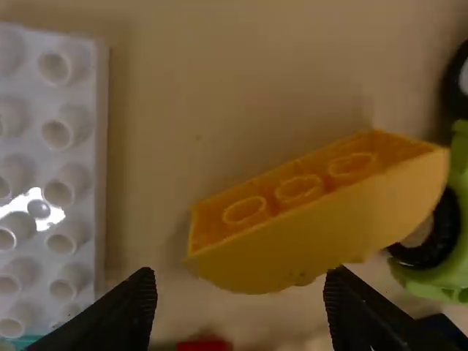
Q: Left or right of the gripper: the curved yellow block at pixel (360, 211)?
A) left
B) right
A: B
